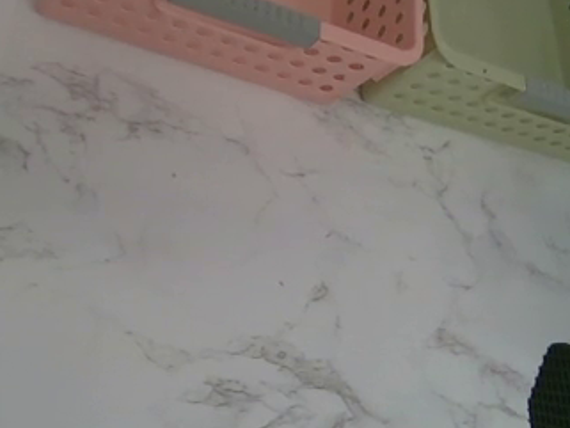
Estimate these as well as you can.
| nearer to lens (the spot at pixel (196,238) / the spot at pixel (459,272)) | spot at pixel (196,238) |
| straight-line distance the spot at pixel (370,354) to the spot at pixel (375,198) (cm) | 9.7 |
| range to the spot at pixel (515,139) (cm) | 50.3 |
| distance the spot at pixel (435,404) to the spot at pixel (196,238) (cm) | 16.9 |
